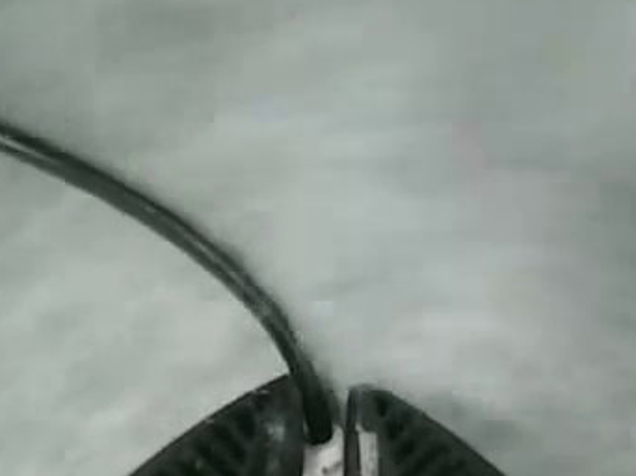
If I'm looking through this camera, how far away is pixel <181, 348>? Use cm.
12.1 centimeters from the camera.

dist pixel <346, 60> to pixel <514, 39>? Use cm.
My estimate is 2.0 centimeters.

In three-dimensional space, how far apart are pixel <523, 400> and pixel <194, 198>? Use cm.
About 5.6 centimeters.

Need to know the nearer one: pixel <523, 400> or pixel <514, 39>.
Pixel <514, 39> is nearer the lens.

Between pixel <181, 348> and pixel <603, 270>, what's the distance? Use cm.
Roughly 6.0 centimeters.

